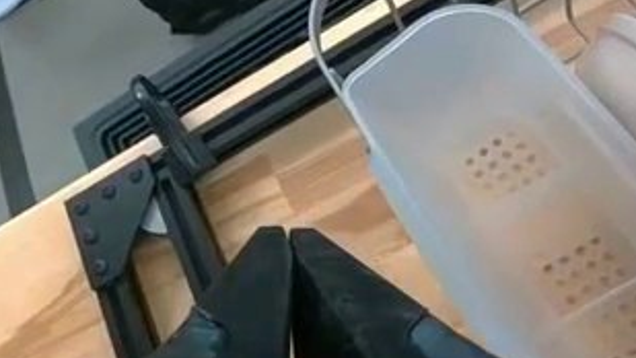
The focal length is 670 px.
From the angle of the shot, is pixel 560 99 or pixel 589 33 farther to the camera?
pixel 589 33

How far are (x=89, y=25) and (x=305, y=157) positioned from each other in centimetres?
130.3

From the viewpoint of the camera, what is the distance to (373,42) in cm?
38.5

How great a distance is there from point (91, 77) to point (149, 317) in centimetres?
121.8

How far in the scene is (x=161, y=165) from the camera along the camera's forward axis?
39.0cm

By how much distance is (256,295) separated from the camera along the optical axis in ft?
0.26

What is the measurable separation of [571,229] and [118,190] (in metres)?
0.24

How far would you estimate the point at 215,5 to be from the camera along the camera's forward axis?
1341 mm

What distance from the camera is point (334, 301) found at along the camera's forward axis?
0.08 metres

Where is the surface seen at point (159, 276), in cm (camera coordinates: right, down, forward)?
(-9.3, 5.7, 38.6)

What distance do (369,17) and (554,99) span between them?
0.591 feet

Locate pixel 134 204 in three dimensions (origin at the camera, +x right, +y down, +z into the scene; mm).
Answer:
(-107, 15, 381)

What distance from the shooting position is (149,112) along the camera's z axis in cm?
38.2

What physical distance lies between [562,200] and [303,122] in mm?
144

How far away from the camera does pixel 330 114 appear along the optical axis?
1.283 ft

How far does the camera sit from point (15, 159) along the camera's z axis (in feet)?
4.81

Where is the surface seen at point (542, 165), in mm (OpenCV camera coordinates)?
(109, -7, 347)

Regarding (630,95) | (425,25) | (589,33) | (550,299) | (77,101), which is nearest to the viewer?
(630,95)

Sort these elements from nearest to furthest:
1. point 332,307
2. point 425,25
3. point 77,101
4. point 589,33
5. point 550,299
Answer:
point 332,307 → point 425,25 → point 550,299 → point 589,33 → point 77,101

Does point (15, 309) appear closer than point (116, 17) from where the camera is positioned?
Yes

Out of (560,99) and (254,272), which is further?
(560,99)

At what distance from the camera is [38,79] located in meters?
1.52
